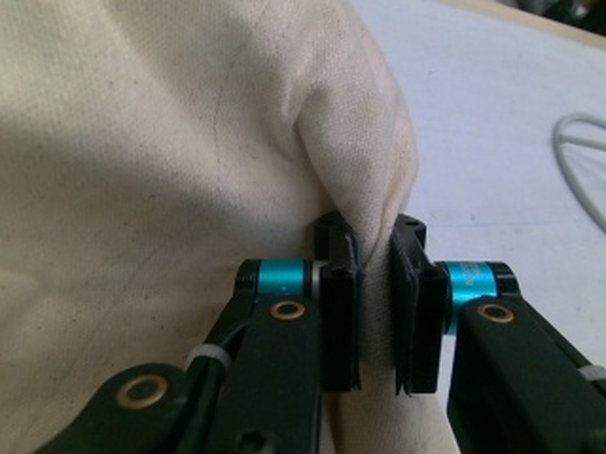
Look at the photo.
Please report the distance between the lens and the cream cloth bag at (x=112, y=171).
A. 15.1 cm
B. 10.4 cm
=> B
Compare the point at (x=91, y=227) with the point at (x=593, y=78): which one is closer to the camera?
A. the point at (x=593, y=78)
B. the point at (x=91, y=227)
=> B
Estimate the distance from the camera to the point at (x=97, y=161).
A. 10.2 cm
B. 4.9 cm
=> A
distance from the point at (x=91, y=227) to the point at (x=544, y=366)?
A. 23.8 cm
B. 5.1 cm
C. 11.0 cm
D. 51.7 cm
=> C
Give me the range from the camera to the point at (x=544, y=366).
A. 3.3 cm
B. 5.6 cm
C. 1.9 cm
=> B
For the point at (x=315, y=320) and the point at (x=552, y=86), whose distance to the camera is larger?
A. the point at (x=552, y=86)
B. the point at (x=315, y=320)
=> A
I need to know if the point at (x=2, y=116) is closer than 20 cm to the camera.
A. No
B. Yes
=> B
